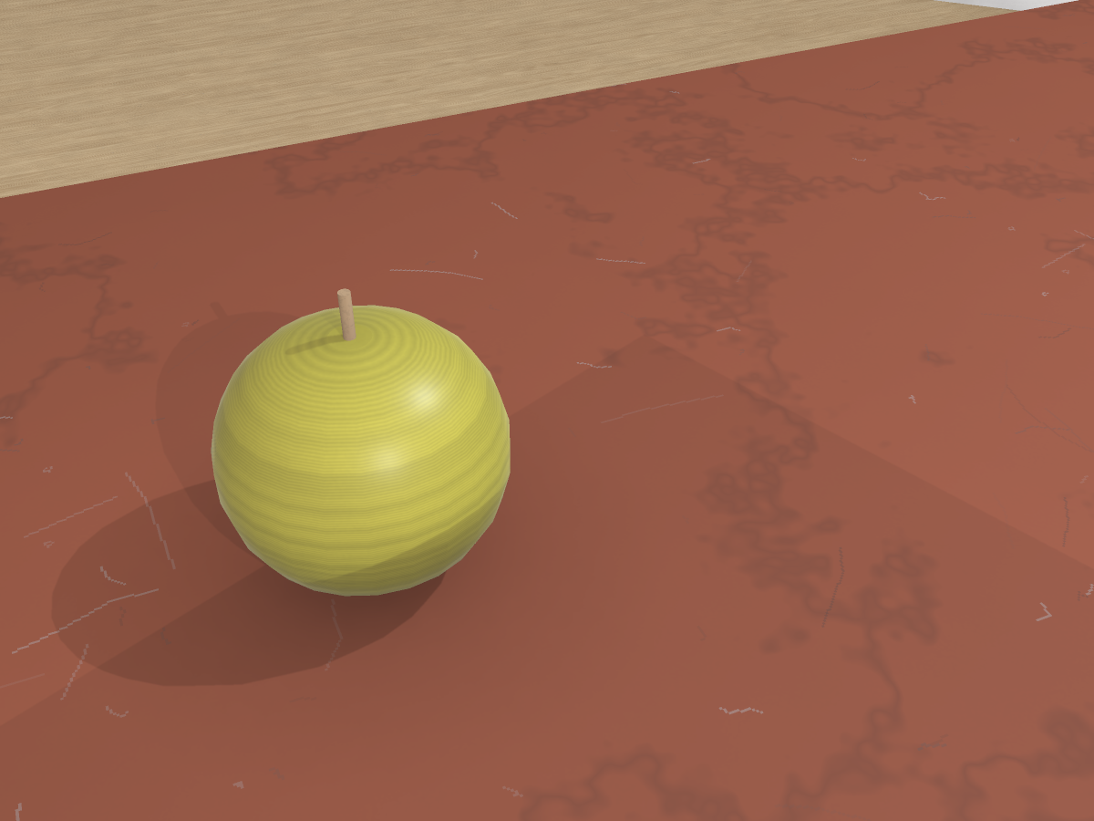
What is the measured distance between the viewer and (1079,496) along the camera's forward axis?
0.28 meters

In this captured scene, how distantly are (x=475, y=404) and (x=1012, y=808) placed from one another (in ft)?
0.40

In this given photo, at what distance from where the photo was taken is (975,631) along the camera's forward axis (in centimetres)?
25.2

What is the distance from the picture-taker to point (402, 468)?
0.23 metres

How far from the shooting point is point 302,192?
405 millimetres

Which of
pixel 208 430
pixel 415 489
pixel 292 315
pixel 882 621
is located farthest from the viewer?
pixel 292 315

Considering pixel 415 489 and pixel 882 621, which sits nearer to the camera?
pixel 415 489

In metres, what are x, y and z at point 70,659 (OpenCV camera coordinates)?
(-0.096, 0.050, 0.248)

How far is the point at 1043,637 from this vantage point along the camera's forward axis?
250mm

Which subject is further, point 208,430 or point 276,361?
point 208,430

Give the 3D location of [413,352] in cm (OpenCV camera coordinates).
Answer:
(-2.6, -1.1, 23.7)

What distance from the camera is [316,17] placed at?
295.6 centimetres

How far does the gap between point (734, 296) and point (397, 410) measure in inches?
5.97

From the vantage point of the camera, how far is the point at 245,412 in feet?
0.77

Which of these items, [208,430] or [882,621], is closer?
[882,621]

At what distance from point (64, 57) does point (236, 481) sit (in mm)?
2856

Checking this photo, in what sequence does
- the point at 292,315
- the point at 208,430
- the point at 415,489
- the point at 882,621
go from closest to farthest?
the point at 415,489 → the point at 882,621 → the point at 208,430 → the point at 292,315

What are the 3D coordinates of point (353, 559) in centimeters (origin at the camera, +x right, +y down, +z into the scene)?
(-3.7, 2.8, 23.3)

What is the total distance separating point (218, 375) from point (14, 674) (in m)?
0.10

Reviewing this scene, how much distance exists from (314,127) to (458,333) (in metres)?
2.25

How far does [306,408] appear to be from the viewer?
22.8 centimetres

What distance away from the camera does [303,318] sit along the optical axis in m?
0.25
